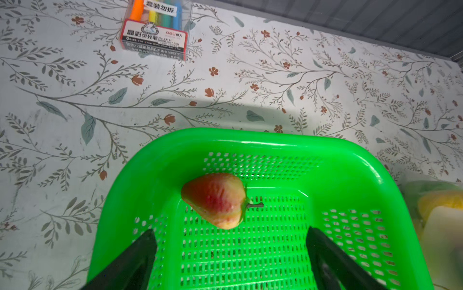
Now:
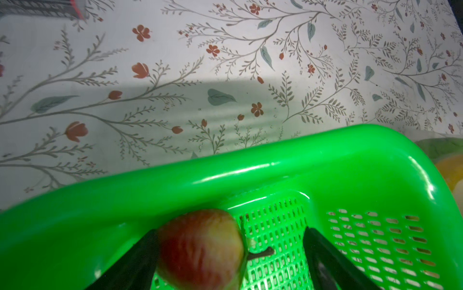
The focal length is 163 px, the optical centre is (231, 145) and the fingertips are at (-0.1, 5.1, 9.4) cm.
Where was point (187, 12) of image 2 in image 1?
[241, 62]
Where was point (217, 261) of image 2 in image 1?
[230, 197]
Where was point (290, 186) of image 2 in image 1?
[295, 186]
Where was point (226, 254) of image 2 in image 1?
[235, 194]
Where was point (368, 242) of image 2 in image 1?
[349, 234]
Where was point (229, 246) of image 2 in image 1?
[238, 191]
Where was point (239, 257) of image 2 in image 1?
[242, 199]
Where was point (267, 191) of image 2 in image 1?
[277, 183]
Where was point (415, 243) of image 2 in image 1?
[378, 231]
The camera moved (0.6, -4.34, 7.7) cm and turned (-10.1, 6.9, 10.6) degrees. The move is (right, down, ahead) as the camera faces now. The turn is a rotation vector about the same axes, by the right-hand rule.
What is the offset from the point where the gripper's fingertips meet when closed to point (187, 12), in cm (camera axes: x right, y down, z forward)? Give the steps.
In image 1: (241, 62)
Lens distortion: small, but non-square pixels can throw off triangulation
Estimated depth ≈ 18.6 cm
Right of the camera ≈ -5.1 cm
Down from the camera ≈ -14.2 cm
Offset = (right, down, depth) - fingertips = (-5.1, -14.2, 18.6) - (-0.1, 5.1, 9.4) = (-5.0, -19.3, 9.2) cm
Would the fingertips close on that exact spot? no
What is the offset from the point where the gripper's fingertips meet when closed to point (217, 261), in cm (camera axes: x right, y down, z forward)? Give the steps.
In image 1: (230, 197)
Lens distortion: small
Corrected for the turn = (230, 197) rotated by (10.1, -6.9, -10.6) degrees = (217, 168)
Parallax in y = 168 - 261 = -93 px
Pixels from centre = 168 - 145 = 23 px
Depth = (focal length × move down - pixels from centre × move ahead) / parallax = (163 × (-4.34) - 23 × 7.7) / (-93) = (-707.42 - 177.1) / (-93) = -884.52 / (-93) = 9.5 cm
Right of the camera ≈ -0.8 cm
Down from the camera ≈ 6.3 cm
Offset = (right, down, depth) - fingertips = (-0.8, 6.3, 9.5) - (-0.1, 5.1, 9.4) = (-0.7, 1.2, 0.1) cm
Would the fingertips close on that exact spot? maybe
